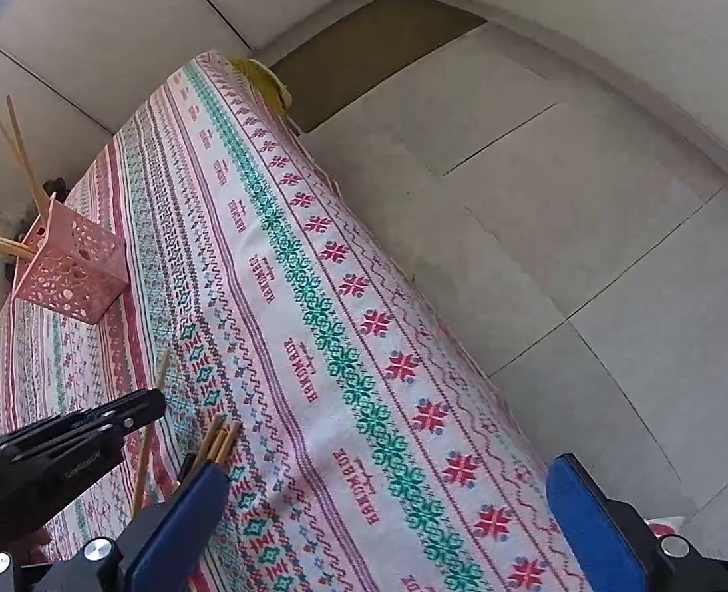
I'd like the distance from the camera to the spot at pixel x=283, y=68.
97.1 cm
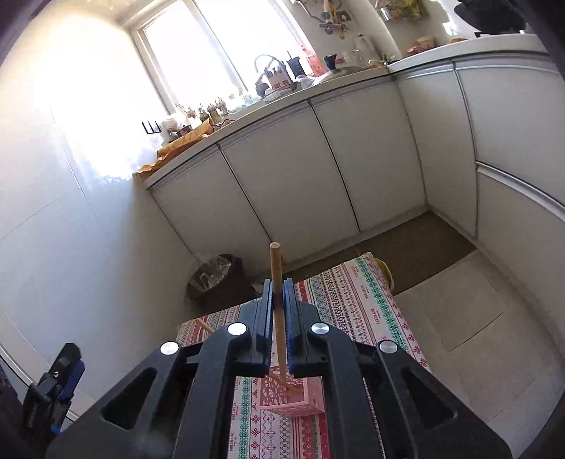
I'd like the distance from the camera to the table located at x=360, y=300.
42.7 cm
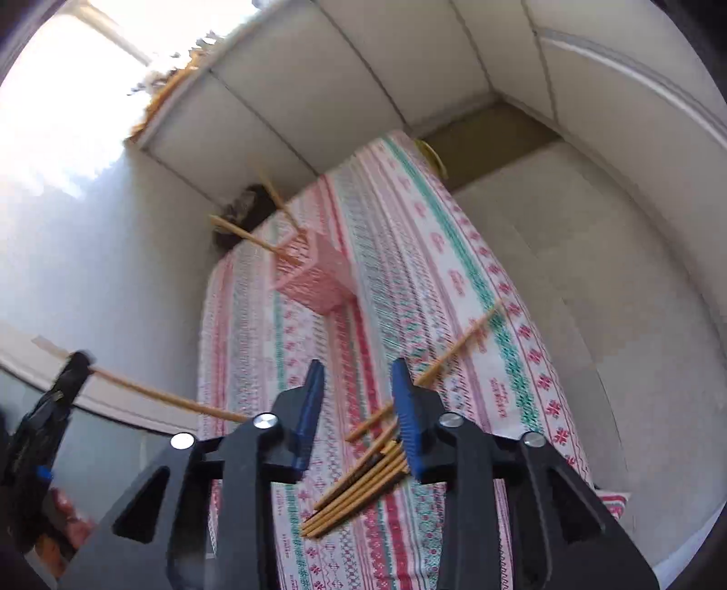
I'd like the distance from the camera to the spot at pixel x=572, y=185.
56.3 cm
